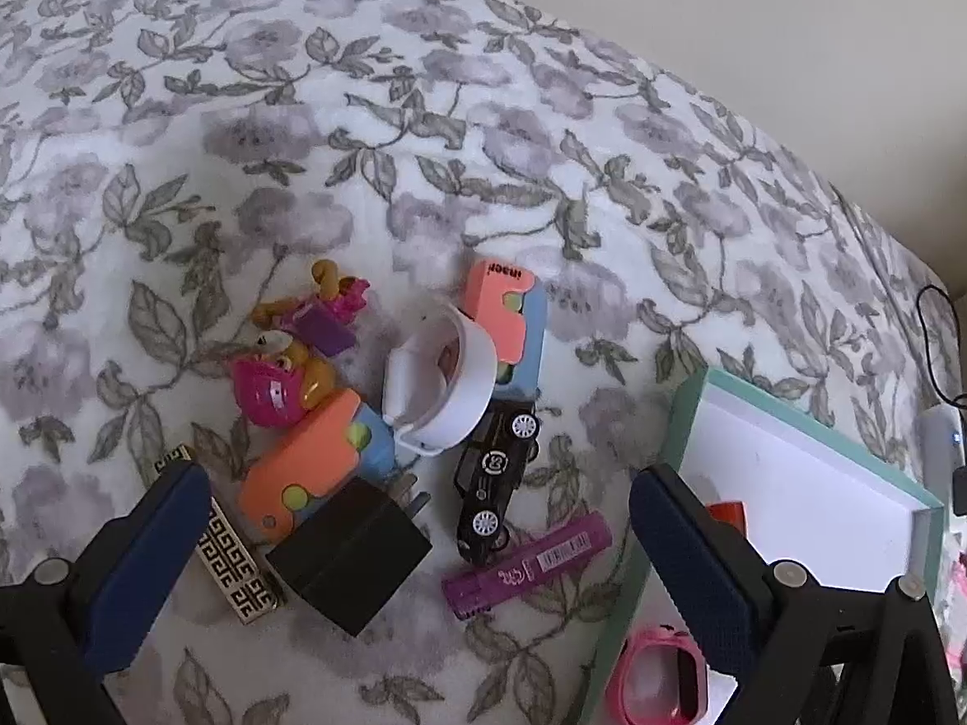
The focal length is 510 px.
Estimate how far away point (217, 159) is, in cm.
27.9
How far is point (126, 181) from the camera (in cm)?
26.5
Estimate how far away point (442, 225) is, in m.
0.279
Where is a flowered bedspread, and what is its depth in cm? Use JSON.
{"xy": [11, 283], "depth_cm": 22.8}
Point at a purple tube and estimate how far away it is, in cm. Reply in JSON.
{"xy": [560, 551], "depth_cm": 19.9}
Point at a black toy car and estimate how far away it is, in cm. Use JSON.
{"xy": [500, 447], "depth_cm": 20.0}
